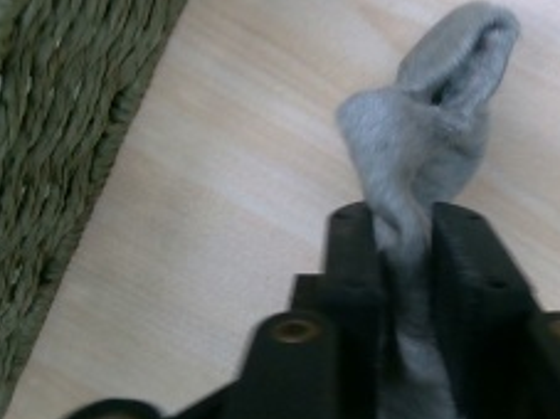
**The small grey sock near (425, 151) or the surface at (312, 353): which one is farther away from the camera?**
the small grey sock near (425, 151)

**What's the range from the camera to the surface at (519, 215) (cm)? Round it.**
15 cm

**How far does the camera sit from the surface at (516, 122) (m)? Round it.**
0.15 m

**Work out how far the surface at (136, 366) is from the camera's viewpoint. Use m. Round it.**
0.19 m

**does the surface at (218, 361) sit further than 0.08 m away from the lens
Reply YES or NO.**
YES

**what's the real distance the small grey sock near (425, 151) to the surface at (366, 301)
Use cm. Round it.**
6 cm

